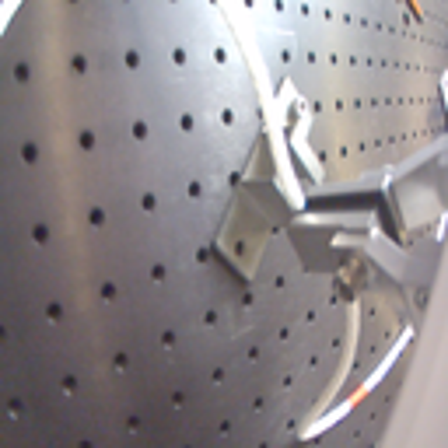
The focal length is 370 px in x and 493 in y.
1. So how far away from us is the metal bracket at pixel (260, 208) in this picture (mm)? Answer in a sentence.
Looking through the camera, the metal bracket at pixel (260, 208) is about 199 mm away.
